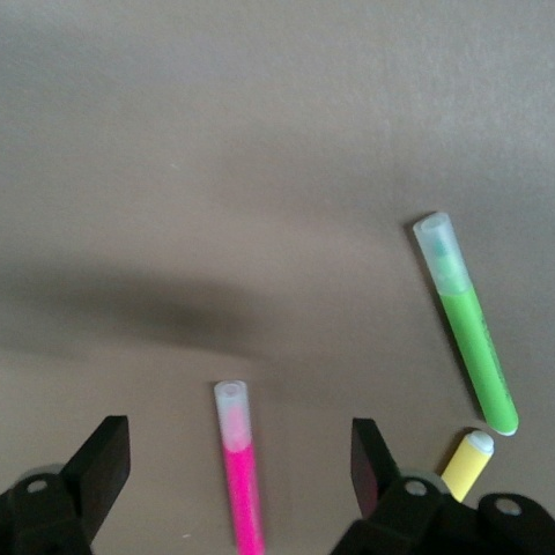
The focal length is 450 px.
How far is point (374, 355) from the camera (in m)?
0.226
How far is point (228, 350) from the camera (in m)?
0.221
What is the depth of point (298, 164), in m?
0.185
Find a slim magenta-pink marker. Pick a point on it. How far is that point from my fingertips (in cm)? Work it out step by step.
Where the fingertips would meet: pixel (240, 451), depth: about 16.4 cm
Slim magenta-pink marker: pixel (239, 480), depth: about 24.5 cm
Ahead = object depth - fingertip depth = 24.5 - 16.4 = 8.1 cm
Right of the fingertips: about -0.5 cm
Down from the fingertips: about 4.6 cm
Total distance = sqrt(ahead^2 + right^2 + down^2) = sqrt(8.1^2 + (-0.5)^2 + 4.6^2) = 9.3 cm
